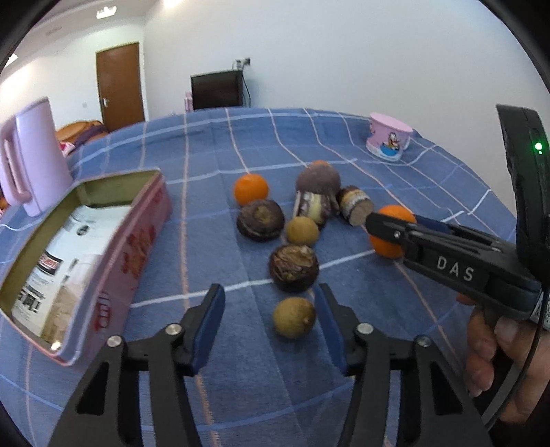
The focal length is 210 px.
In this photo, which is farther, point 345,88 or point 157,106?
point 157,106

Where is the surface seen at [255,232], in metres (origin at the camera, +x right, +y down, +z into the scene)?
(-0.011, -0.002, 0.173)

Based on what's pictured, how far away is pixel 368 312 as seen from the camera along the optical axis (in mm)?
133

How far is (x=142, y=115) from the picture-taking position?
310.5 centimetres

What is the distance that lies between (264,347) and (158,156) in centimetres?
36.0

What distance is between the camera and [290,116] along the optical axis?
0.40 metres

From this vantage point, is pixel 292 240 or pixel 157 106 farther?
pixel 157 106

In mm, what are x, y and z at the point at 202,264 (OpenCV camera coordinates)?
(-53, 23, 162)

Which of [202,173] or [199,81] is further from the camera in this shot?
[199,81]

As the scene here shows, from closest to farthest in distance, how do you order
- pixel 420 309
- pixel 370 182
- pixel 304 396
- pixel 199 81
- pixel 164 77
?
1. pixel 304 396
2. pixel 420 309
3. pixel 370 182
4. pixel 199 81
5. pixel 164 77

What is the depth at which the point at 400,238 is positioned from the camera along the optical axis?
0.396 ft

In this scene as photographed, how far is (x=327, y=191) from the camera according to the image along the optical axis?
201mm

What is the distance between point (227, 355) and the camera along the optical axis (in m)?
0.11

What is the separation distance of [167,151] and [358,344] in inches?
15.85

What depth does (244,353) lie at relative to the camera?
0.364 feet

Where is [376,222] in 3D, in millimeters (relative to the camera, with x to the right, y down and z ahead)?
(82, -10, 145)

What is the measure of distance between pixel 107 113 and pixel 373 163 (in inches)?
171.27

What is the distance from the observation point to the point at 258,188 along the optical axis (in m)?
0.21

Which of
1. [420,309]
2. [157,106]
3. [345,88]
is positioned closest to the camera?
[420,309]

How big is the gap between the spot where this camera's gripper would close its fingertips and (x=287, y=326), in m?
0.03

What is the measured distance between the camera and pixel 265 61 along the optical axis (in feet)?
3.80

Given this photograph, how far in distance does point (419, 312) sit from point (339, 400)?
0.10 m

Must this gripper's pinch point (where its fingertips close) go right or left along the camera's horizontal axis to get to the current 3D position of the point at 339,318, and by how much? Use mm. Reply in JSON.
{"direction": "right", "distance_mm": 30}

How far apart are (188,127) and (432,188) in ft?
1.58

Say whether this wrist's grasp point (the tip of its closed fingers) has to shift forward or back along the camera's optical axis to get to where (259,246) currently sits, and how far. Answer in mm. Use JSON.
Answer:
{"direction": "forward", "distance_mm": 48}

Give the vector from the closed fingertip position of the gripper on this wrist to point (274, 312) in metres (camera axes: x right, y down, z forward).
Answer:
(0.004, 0.011, -0.012)

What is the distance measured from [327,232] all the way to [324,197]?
0.111ft
